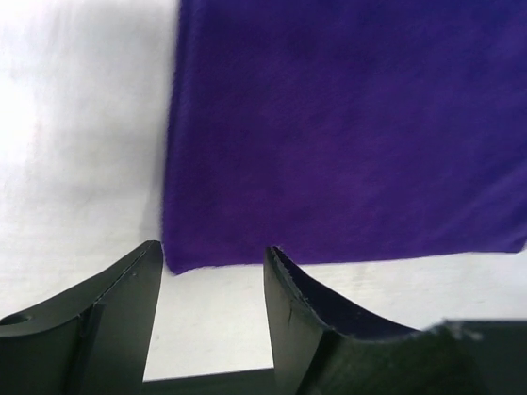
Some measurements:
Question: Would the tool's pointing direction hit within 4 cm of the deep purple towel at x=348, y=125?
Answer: no

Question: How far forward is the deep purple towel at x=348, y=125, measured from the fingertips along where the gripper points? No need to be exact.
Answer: About 0.08 m, forward only.

